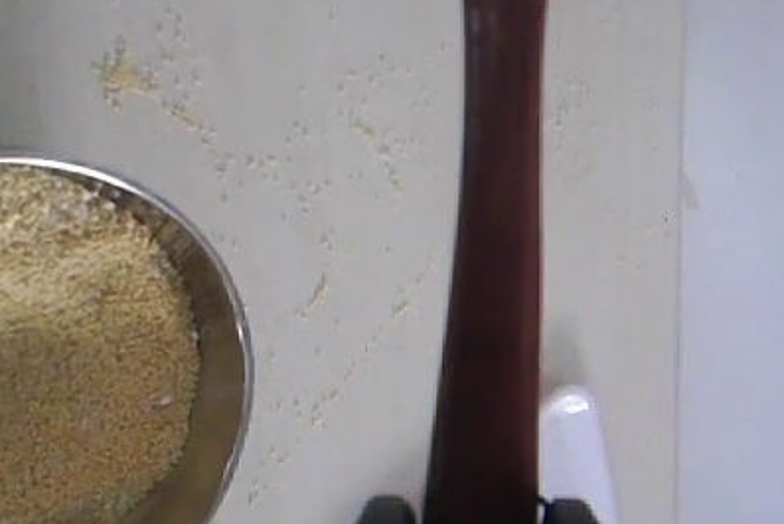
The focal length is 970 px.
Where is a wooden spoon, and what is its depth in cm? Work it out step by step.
Location: (482, 461)
Endpoints: (447, 321), (540, 325)
Span in the image = √((540 − 447)² + (325 − 321)²) = 93 px
Real span ≈ 1.1 cm
Distance = focal length × real span / span in the image = 970 × 1.1 / 93 = 11.5 cm
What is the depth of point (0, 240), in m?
0.238
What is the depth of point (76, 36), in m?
0.286
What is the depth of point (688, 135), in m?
0.549
